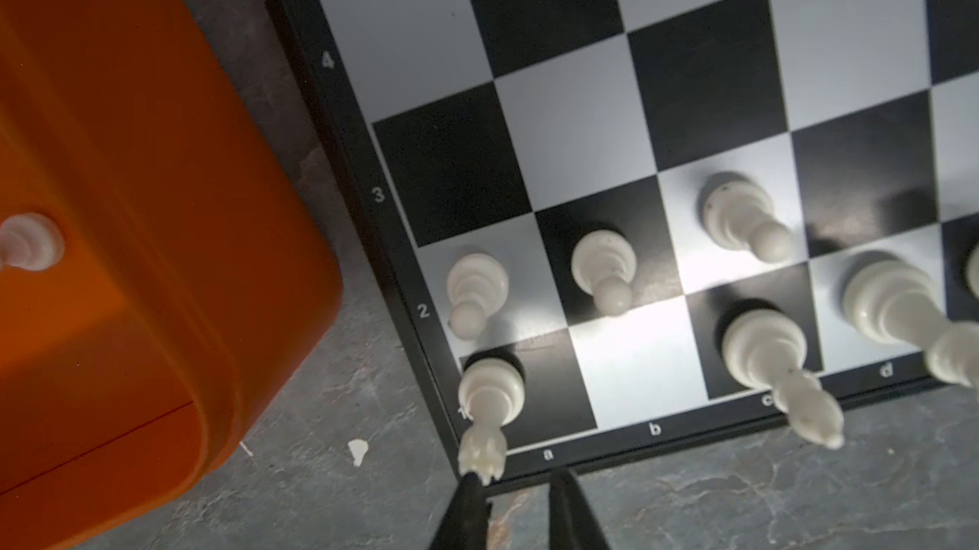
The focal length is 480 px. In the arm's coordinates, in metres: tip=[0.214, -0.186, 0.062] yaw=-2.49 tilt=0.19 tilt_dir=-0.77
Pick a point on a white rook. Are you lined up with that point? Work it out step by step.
White rook: at (491, 390)
Going straight down, the gripper lands at: (519, 385)
Error right in the picture ≈ -0.008 m
Error up in the picture ≈ 0.000 m
Picture right, in the arm's axes = (cos(yaw), sin(yaw)) = (cos(-2.49), sin(-2.49)) = (-0.795, -0.606)
Picture up, in the arm's axes = (-sin(yaw), cos(yaw)) = (0.606, -0.795)
Move = error right × picture right + error up × picture up = -0.008 × (-0.795, -0.606) + 0.000 × (0.606, -0.795) = (0.006, 0.005) m
Target = tip + move = (0.214, -0.186) + (0.006, 0.005) = (0.220, -0.181) m
Length of the move = √(0.006² + 0.005²) = 0.008 m
Lined up (within 0.02 m)? 0.008 < 0.02, so yes
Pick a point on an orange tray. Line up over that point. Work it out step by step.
Orange tray: at (23, 78)
Going straight down, the gripper lands at: (519, 385)
Error right in the picture ≈ -0.082 m
Error up in the picture ≈ 0.074 m
Picture right, in the arm's axes = (cos(yaw), sin(yaw)) = (cos(-2.49), sin(-2.49)) = (-0.795, -0.606)
Picture up, in the arm's axes = (-sin(yaw), cos(yaw)) = (0.606, -0.795)
Move = error right × picture right + error up × picture up = -0.082 × (-0.795, -0.606) + 0.074 × (0.606, -0.795) = (0.110, -0.009) m
Target = tip + move = (0.214, -0.186) + (0.110, -0.009) = (0.324, -0.195) m
Length of the move = √(0.110² + (-0.009)²) = 0.110 m
Lined up before moving (within 0.02 m)? 0.110 ≥ 0.02, so no
